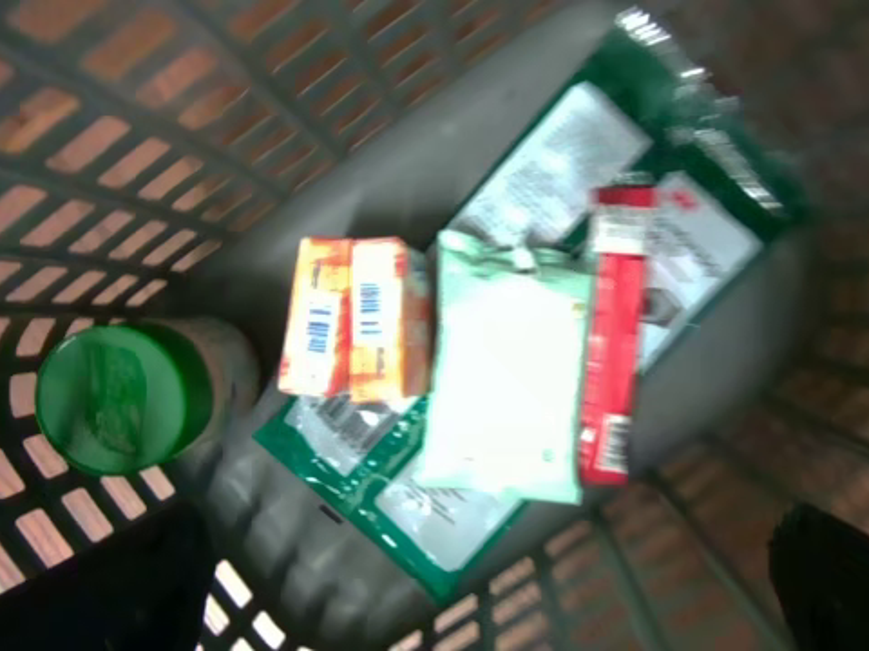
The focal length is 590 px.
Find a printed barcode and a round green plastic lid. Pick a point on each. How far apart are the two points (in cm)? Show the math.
Printed barcode: at (614, 451), depth ≈ 30.9 cm
Round green plastic lid: at (124, 378), depth ≈ 24.7 cm
Gap in the image plane ≈ 22.5 cm
Depth gap = 30.9 - 24.7 = 6.2 cm
Straight-line distance = √(gap in the image plane² + depth gap²) = √(22.5² + 6.2²) = 23.3 cm
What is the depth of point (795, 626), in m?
0.09
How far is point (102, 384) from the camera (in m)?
0.25
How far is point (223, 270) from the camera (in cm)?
32.6
